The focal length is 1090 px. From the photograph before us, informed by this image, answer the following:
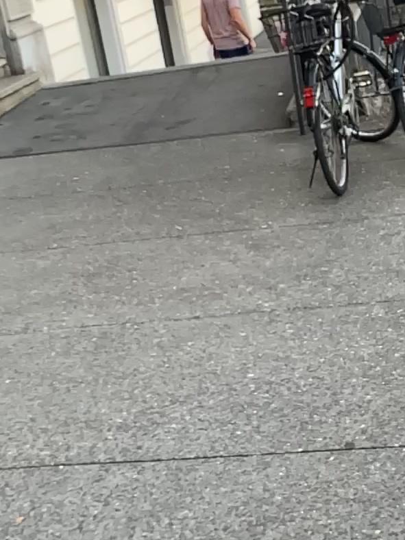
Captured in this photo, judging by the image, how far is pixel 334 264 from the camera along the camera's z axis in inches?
175

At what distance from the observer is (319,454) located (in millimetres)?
2934

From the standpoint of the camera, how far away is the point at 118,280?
468 centimetres

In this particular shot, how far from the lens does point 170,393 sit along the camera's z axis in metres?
3.48
